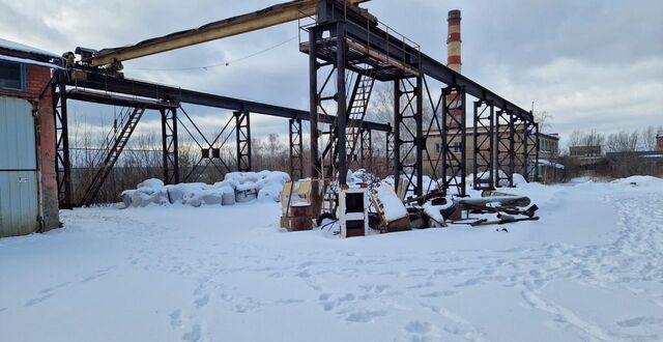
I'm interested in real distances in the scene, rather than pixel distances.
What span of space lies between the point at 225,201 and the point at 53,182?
23.4ft

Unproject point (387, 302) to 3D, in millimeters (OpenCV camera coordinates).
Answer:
(611, 1418, 4410)

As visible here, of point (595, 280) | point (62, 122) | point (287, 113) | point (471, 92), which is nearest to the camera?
point (595, 280)

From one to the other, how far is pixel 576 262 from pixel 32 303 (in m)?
7.04

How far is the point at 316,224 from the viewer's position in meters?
9.75

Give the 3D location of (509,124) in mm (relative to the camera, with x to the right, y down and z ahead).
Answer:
(12106, -3141, 27766)

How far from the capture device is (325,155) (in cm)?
1140

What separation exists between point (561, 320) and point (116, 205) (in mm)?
17242

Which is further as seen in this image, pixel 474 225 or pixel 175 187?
pixel 175 187

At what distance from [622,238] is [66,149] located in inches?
682

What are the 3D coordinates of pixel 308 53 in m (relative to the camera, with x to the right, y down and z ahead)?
(-0.63, -3.17, 10.98)

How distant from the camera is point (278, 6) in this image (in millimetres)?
12398

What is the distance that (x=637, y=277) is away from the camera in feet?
16.7

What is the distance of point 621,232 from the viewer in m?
8.34

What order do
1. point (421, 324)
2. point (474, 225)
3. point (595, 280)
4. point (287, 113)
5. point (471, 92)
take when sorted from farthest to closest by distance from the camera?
1. point (287, 113)
2. point (471, 92)
3. point (474, 225)
4. point (595, 280)
5. point (421, 324)

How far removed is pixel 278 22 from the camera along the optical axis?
12773 mm

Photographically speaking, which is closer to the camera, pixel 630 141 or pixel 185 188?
pixel 185 188

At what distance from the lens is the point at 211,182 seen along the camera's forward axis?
26.0 meters

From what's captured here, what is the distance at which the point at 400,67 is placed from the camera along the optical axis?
12.6 m

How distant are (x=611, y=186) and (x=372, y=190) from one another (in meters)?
24.0

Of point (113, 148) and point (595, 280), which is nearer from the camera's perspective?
point (595, 280)

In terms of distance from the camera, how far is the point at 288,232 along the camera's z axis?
8.99 meters

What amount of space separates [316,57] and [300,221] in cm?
423
